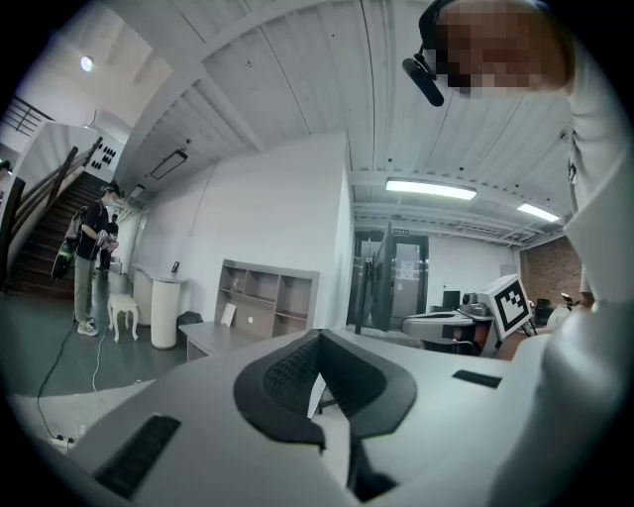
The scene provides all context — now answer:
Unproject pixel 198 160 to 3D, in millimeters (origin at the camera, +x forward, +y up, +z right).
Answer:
(1930, 1602, -2045)

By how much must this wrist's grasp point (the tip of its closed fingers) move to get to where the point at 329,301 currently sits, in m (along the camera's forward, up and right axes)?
(0.992, -0.314, 0.085)

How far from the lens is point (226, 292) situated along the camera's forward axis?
50.95 inches

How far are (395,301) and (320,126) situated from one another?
3.61 metres

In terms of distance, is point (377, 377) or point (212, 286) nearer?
point (377, 377)

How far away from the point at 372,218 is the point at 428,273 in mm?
1912

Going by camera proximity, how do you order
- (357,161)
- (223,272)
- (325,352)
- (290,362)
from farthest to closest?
(357,161) > (223,272) > (325,352) > (290,362)

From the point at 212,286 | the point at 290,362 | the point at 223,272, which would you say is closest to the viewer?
the point at 290,362

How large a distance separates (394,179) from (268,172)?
1437 mm

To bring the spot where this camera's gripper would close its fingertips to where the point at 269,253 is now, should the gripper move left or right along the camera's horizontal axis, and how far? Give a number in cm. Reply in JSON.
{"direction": "left", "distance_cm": 42.3}

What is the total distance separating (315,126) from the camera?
1398 millimetres

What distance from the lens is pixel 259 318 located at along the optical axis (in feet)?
3.89

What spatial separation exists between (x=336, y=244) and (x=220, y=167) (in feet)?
7.11

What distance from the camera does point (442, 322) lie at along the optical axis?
0.16 meters

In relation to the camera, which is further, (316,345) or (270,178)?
(270,178)

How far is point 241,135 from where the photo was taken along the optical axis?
1544 mm

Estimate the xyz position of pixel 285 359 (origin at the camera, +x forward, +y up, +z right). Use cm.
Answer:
(7.3, -6.0, -1.8)

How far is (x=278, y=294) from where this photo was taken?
1057 mm

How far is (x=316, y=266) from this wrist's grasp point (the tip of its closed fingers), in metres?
1.03

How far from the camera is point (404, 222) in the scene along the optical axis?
3.09 metres

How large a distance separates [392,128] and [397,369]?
2.00 metres

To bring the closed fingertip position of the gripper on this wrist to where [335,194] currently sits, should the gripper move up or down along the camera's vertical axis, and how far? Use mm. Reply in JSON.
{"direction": "up", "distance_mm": 564}

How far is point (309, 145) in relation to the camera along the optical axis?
4.780ft

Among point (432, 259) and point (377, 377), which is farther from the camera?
point (432, 259)

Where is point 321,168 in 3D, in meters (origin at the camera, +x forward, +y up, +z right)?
(1.334, 0.822, 0.042)

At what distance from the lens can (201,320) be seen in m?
1.36

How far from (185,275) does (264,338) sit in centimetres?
144.4
